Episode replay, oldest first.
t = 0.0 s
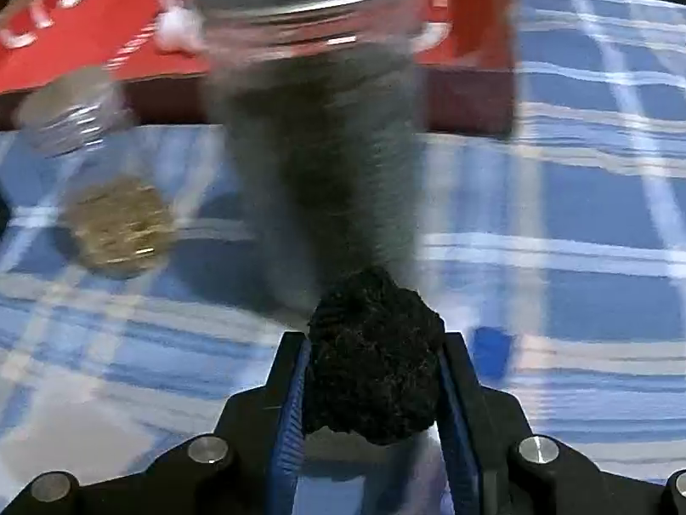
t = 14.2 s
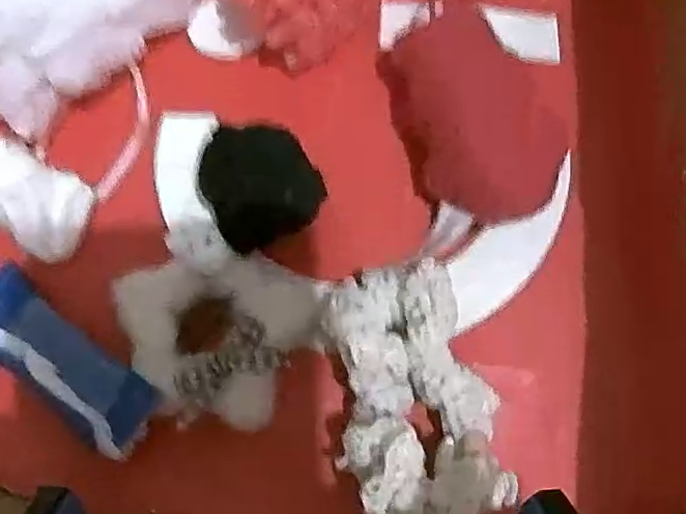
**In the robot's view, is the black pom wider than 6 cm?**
no

